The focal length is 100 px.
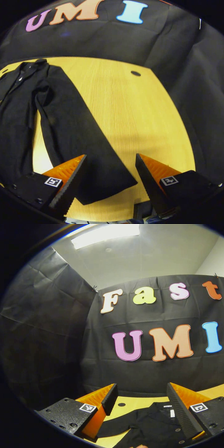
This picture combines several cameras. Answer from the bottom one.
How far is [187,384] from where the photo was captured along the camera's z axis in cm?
50.5

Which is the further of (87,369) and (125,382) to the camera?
(87,369)

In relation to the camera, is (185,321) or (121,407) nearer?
(121,407)

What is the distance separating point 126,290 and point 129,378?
39.62 inches

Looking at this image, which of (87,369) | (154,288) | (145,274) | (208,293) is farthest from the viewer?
(145,274)

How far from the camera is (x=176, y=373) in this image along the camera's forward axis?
1.878 ft

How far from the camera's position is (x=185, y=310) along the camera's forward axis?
59.3 cm

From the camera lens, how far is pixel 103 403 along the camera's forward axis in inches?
3.50

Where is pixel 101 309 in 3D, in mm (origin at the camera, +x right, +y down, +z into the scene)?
(-136, -347, 1124)

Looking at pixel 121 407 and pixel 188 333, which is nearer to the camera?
pixel 121 407

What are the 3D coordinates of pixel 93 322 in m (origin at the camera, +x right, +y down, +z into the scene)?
(-0.215, -0.168, 1.120)

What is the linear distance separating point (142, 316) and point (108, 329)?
361mm

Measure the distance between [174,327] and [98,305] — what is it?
2.959 ft

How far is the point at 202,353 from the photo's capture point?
1.597ft

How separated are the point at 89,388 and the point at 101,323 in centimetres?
80.0

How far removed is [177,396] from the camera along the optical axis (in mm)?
77

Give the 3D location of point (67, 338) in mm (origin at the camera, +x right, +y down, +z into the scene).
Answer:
(-407, 24, 822)

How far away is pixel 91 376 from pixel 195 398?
1010mm

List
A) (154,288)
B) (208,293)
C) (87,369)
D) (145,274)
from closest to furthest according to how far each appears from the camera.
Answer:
(208,293) < (154,288) < (87,369) < (145,274)

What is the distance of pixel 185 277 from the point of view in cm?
61.8

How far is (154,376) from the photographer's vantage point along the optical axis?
0.659m

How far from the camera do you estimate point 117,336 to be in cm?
89.8

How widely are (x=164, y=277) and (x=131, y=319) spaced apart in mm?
653
